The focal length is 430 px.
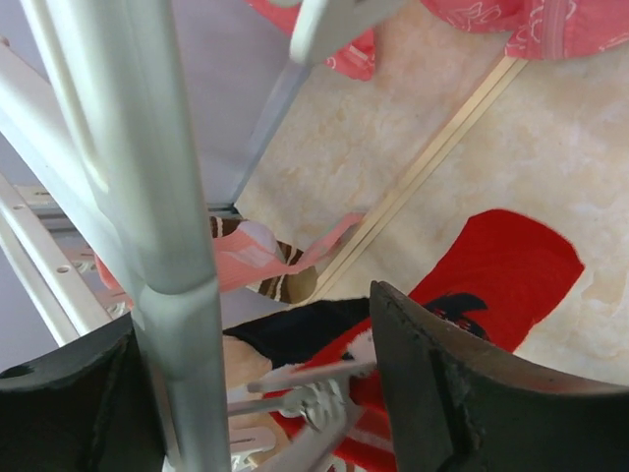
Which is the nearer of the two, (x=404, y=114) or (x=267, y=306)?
(x=404, y=114)

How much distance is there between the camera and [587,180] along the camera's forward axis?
0.423 m

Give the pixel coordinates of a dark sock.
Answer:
(299, 329)

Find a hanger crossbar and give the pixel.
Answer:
[151, 197]

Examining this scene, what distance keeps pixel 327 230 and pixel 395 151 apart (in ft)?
0.508

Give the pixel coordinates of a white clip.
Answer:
[328, 392]

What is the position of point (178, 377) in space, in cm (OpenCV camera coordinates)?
(-2.9, 3.0, 8.9)

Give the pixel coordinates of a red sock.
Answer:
(505, 265)

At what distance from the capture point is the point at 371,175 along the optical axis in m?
0.582

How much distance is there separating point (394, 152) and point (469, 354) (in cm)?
49.4

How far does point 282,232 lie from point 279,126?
6.84 inches

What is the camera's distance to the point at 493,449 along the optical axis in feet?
0.219

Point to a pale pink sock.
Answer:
[250,258]

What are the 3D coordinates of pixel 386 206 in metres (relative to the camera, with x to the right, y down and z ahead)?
(0.093, -0.038, 0.568)

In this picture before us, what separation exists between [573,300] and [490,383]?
17.21 inches

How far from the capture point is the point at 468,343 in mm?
94

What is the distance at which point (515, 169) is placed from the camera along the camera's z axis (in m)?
0.463

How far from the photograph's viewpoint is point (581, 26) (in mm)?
343

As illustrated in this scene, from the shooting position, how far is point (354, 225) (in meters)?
0.605

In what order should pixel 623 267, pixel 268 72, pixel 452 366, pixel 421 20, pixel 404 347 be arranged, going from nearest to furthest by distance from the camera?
pixel 452 366, pixel 404 347, pixel 623 267, pixel 421 20, pixel 268 72

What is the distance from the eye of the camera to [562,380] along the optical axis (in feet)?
0.220

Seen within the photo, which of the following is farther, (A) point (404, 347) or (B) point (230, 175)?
(B) point (230, 175)
